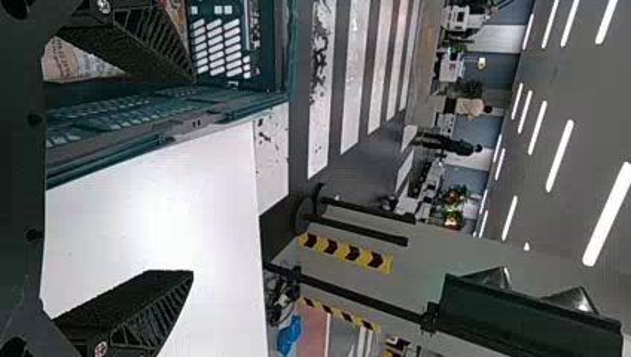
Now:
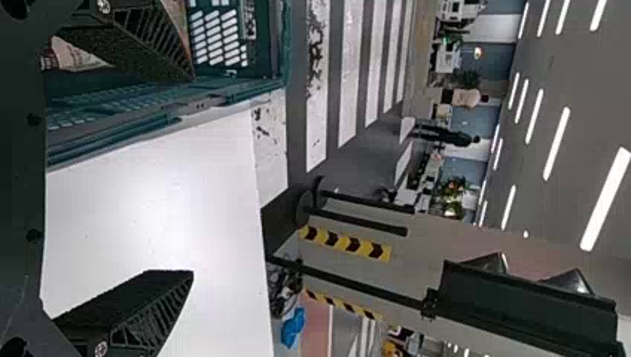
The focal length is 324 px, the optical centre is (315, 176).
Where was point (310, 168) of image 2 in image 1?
[311, 175]
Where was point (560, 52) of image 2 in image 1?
[565, 65]
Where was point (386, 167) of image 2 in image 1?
[386, 175]
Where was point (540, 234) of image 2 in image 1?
[542, 247]
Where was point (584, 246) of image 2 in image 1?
[586, 260]
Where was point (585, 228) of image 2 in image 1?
[588, 242]
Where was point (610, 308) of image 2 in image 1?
[616, 329]
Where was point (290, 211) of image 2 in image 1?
[290, 219]
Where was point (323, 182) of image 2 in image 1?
[324, 189]
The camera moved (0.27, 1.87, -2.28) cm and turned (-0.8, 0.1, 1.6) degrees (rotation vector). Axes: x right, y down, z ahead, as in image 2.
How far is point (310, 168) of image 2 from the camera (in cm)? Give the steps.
In image 1: (311, 175)
Lens distortion: small
With the camera's turn undone = (311, 175) rotated by (0.8, -0.1, -1.6) degrees = (310, 171)
Parallax in y = 171 − 168 = 3 px, too small to triangulate
Depth ≈ 280.3 cm
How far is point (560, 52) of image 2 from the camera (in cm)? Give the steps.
In image 1: (565, 65)
Lens distortion: small
With the camera's turn undone = (565, 65) rotated by (0.8, -0.1, -1.6) degrees = (562, 53)
Parallax in x = 562 − 560 = 2 px, too small to triangulate
Depth ≈ 623.5 cm
